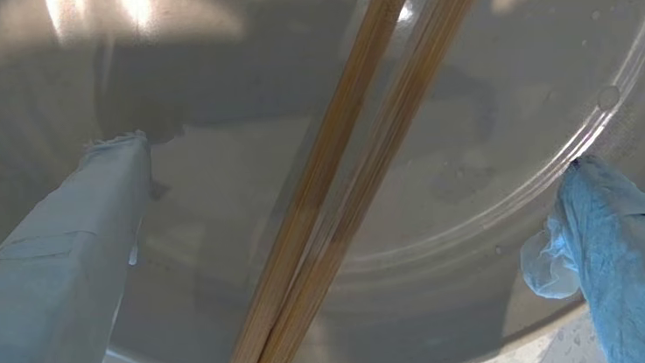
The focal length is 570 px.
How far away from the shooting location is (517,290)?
0.490ft

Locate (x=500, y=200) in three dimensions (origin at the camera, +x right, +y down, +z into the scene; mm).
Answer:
(47, 5, 151)

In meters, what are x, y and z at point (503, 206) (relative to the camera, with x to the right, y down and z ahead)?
(0.048, 0.007, 0.152)

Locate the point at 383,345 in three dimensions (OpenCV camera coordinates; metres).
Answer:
(0.016, 0.044, 0.149)

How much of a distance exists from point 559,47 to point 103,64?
4.25 inches

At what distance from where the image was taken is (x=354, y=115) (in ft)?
0.440

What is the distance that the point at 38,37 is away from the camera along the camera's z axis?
11.8cm

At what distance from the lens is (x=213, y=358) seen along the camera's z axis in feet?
0.453

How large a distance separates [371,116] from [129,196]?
2.40 inches

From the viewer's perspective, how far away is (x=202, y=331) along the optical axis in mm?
139

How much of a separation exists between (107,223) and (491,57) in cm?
9.6

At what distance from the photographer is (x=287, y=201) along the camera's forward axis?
143 mm

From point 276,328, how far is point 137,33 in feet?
0.257

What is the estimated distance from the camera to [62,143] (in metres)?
0.125

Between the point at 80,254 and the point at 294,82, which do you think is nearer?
the point at 80,254

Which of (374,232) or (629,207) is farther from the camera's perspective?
(374,232)

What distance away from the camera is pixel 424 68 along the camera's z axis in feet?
0.436

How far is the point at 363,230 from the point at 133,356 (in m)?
0.065

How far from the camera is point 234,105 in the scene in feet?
0.437

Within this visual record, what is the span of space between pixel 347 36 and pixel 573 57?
0.057 metres
